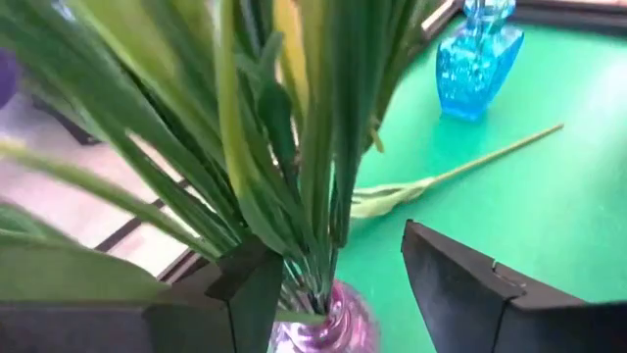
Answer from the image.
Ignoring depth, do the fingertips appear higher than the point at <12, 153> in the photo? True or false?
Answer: False.
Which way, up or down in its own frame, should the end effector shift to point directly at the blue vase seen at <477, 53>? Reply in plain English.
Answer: For pointing at the blue vase seen at <477, 53>, the required vertical shift in the gripper frame is up.
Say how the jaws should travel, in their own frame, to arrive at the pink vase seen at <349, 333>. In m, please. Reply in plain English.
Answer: Seen from the gripper's frame, the fingertips reach the pink vase seen at <349, 333> by moving 0.006 metres right, 0.070 metres down and 0.025 metres forward.
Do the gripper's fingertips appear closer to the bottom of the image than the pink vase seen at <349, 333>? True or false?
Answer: False.
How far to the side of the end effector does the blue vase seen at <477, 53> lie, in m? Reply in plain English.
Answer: In the left-right direction, the blue vase seen at <477, 53> is displaced from the claw by 0.153 metres right.
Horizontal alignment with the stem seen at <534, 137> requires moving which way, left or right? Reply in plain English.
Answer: Compared with the jaws, the stem seen at <534, 137> is off to the right.
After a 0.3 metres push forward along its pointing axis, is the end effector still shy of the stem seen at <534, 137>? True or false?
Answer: False.
